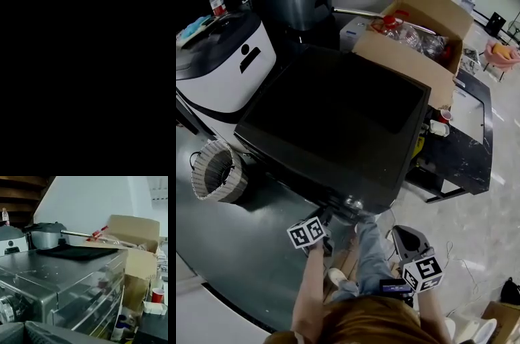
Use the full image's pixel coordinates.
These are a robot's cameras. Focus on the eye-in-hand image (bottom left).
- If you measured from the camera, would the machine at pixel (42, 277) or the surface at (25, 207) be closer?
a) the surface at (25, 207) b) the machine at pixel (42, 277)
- b
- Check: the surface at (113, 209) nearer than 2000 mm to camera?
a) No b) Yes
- b
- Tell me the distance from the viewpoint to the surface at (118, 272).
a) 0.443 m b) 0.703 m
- a
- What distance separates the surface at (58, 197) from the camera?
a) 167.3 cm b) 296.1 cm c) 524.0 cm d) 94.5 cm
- a
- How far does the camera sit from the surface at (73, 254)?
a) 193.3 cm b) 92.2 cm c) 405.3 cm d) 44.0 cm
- d
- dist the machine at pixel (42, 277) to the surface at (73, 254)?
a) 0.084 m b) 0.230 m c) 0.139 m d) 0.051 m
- b
